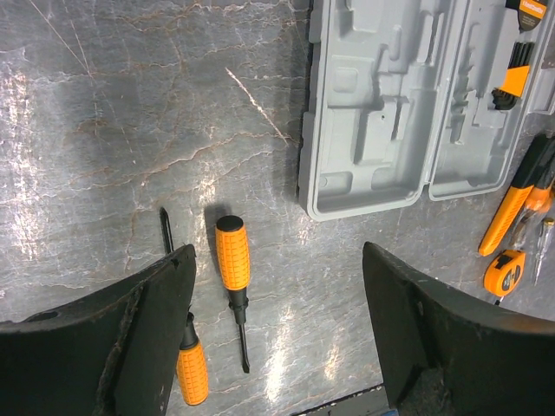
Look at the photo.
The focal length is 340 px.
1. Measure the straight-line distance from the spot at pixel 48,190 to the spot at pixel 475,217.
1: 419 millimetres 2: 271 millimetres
1
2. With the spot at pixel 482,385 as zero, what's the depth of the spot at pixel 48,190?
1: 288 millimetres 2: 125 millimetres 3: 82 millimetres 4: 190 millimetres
2
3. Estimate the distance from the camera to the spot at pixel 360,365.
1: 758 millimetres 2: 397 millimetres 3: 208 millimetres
2
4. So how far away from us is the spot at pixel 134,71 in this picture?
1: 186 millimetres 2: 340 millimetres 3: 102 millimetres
1
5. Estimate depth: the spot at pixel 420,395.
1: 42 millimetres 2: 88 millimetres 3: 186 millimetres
2
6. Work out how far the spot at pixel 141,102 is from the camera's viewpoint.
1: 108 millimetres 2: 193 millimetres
2
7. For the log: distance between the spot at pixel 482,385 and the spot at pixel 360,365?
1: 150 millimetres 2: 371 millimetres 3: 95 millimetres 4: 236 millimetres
2
